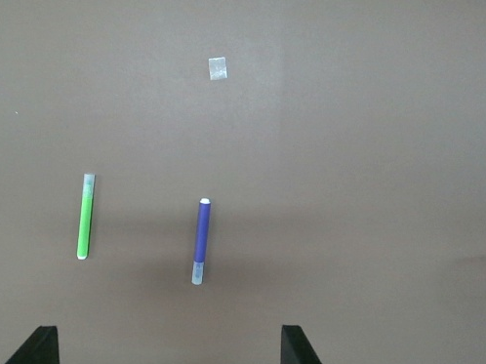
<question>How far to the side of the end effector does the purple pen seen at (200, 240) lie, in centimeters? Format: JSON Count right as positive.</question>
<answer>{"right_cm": 1.9}</answer>
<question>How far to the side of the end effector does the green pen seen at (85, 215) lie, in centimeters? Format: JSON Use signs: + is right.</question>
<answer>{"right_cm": -15.5}</answer>
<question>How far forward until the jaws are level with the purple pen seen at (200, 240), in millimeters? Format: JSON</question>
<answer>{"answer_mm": 402}</answer>
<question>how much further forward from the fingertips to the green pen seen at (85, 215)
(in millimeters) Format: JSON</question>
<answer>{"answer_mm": 408}</answer>
